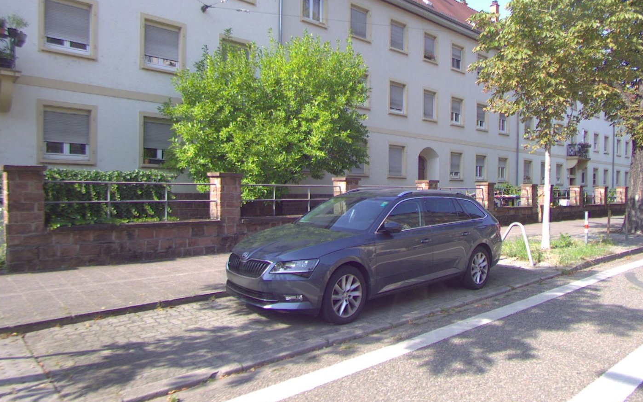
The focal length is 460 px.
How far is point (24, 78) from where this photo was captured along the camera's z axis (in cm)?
1216

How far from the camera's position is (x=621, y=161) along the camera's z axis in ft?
147

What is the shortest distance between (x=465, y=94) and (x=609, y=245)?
53.2 ft

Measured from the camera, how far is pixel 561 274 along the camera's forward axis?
834 centimetres

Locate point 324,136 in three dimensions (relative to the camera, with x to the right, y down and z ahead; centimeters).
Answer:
(9, -177, 1290)

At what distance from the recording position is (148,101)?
47.1ft

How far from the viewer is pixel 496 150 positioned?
28767mm

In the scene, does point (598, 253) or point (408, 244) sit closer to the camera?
point (408, 244)

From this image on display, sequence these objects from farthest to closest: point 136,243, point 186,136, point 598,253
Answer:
point 186,136
point 598,253
point 136,243

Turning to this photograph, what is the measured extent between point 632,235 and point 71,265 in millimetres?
14684

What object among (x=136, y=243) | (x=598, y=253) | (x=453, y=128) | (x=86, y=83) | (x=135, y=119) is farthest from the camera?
(x=453, y=128)

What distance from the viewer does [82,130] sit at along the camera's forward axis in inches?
523

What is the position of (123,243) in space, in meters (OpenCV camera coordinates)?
(-3.49, 0.73, 8.09)

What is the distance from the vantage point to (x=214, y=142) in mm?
15035

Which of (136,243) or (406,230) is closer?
(406,230)

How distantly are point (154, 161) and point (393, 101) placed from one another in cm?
1232

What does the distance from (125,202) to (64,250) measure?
1.53 meters

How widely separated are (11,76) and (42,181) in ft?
19.1

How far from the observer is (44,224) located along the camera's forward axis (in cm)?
742

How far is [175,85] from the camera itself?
1265cm

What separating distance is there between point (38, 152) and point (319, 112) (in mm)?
7761

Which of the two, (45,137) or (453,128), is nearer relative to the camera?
(45,137)

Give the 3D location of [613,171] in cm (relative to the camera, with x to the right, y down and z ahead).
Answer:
(2778, -269, 4332)
